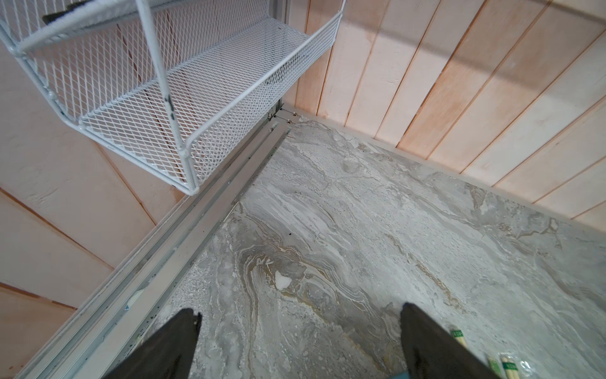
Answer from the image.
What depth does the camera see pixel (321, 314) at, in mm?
236 millimeters

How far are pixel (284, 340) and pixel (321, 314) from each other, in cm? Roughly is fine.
5 centimeters

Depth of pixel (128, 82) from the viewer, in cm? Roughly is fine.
19 centimeters

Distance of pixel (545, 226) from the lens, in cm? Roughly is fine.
35 centimeters

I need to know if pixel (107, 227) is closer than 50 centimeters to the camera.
yes

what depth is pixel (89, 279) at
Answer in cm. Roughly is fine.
25 centimeters

